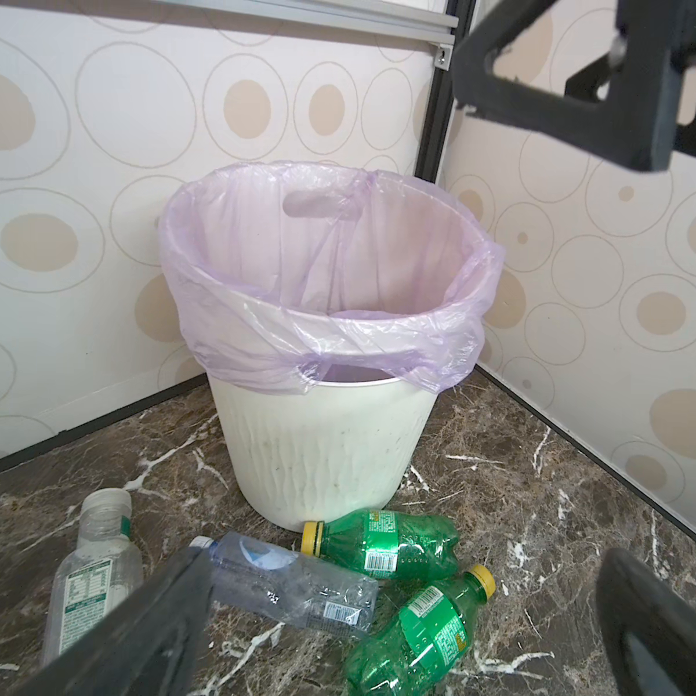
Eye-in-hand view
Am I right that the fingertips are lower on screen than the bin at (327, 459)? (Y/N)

Y.

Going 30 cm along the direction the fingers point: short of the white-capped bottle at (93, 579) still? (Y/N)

N

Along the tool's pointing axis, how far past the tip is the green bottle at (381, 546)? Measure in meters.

Roughly 0.201 m.

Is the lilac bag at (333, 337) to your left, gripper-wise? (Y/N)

Y

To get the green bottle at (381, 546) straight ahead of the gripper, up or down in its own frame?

The gripper should go down.

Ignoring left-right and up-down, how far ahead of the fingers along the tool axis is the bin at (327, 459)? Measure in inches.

Roughly 7.8 in ahead of the tips.

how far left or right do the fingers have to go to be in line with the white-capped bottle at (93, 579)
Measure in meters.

Approximately 0.253 m to the left.

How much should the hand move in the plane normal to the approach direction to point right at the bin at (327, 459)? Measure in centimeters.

Go 6.2 cm to the left and 14.2 cm down.

